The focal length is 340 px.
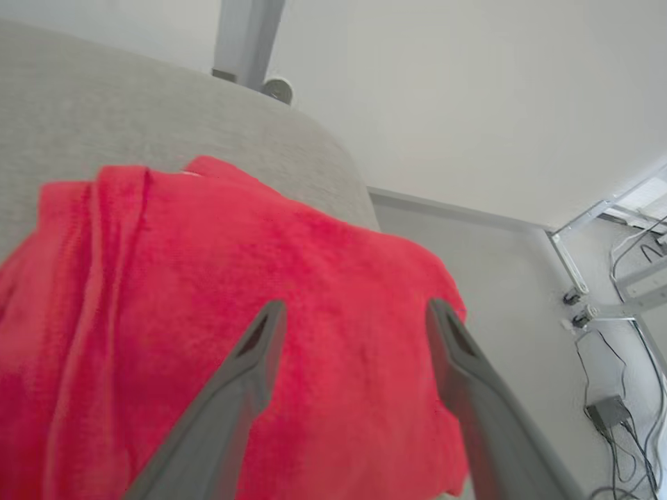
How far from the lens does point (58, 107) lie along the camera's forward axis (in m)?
0.219

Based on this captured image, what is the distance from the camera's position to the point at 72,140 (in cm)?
20.8

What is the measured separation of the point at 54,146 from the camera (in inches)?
7.86

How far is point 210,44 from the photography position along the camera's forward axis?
1.280ft

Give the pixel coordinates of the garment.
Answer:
(249, 277)

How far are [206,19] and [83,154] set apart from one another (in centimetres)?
25.3

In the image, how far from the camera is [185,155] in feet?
0.792

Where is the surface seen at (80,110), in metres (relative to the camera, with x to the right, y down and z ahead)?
(-0.166, -0.092, 0.225)

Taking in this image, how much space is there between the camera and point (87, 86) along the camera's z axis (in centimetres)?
24.0

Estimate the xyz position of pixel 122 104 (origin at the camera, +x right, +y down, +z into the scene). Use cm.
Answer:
(-14.9, -10.3, 24.3)

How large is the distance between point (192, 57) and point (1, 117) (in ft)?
0.827

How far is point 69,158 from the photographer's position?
199 millimetres

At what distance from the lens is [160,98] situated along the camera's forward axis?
0.863ft

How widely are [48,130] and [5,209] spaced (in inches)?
2.58

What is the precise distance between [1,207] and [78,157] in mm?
51
